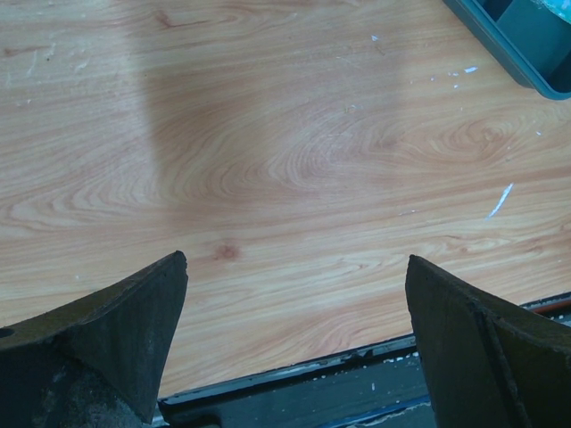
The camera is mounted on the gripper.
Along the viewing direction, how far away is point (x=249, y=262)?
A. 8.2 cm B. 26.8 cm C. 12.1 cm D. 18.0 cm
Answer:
B
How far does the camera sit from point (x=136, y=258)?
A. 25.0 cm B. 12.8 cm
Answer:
A
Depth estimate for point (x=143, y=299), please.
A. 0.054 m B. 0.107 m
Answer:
B
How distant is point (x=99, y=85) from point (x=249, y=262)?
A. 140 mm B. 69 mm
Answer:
A
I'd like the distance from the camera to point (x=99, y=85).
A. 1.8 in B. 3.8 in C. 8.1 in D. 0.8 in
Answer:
C
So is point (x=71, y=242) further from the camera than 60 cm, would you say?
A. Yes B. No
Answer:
B
